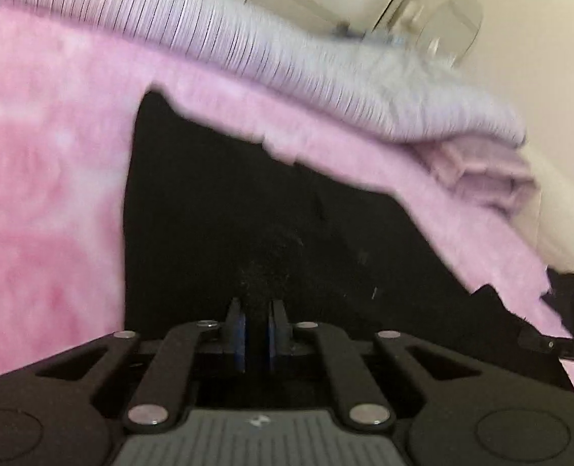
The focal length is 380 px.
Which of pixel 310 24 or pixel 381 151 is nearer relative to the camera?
pixel 381 151

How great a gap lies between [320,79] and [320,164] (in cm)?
26.9

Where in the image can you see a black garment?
(267, 216)

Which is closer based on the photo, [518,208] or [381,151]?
[381,151]

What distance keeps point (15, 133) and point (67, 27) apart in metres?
0.356

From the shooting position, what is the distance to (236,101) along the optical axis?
57.6cm

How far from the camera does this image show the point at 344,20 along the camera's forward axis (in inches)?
82.00

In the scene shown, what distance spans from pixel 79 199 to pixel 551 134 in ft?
5.388

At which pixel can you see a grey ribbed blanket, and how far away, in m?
(165, 8), 0.548 m

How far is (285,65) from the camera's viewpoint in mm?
689

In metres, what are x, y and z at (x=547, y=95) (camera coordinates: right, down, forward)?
(1.138, -0.569, 1.270)

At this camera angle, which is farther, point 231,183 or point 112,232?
point 231,183

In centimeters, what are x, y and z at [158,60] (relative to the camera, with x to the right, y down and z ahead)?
(-20.3, -27.7, 54.0)

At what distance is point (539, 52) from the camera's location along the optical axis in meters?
1.305

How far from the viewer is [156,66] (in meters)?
0.513

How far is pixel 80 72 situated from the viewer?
38.2 centimetres

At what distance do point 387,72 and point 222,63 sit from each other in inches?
23.55

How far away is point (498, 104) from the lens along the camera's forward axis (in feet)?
3.285

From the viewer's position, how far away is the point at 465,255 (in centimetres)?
63.3
